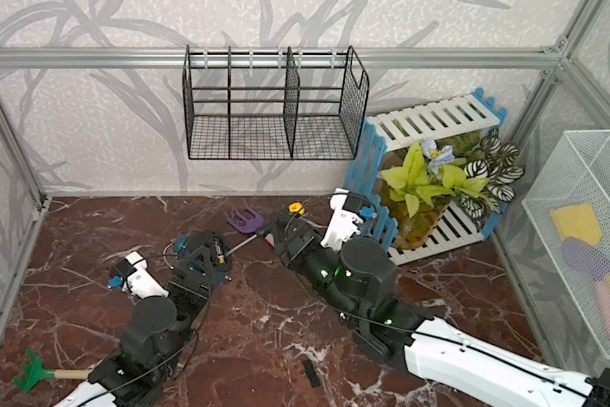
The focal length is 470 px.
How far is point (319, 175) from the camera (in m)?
1.233
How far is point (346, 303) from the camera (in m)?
0.627
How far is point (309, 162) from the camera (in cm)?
121.0
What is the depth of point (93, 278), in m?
1.067
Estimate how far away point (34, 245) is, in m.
1.146
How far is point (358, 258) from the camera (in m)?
0.578
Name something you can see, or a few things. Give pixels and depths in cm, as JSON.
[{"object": "black battery cover", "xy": [311, 373], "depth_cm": 93.1}, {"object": "green potted plant", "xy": [472, 174], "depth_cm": 89.9}]
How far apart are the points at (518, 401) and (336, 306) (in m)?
0.232
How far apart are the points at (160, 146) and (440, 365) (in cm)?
83.3
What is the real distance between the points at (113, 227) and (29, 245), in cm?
21.4
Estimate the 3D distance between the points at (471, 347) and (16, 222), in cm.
106.7
